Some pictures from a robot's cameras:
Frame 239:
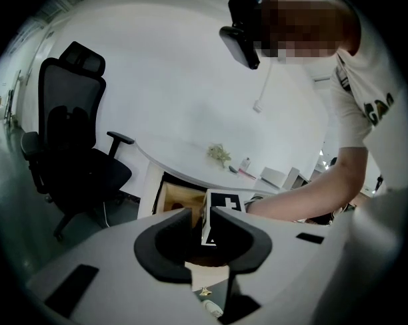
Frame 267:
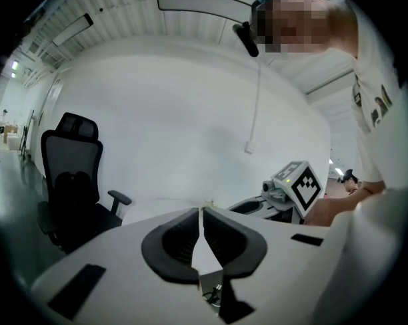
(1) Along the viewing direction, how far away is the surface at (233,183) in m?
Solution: 0.765
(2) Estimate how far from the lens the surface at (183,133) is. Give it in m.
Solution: 0.722
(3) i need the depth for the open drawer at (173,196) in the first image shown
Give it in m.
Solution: 0.395
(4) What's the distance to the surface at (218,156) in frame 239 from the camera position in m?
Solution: 0.617
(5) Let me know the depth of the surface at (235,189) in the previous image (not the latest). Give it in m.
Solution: 0.285
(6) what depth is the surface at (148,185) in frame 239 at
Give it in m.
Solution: 0.374
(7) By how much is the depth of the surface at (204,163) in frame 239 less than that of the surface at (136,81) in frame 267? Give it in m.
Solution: 0.261
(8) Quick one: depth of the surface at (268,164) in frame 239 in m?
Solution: 0.982
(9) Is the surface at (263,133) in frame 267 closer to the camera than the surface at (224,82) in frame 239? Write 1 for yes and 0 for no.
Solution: 0
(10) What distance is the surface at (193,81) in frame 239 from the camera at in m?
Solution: 0.638
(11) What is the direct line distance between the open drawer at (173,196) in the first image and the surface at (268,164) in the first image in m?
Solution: 1.016
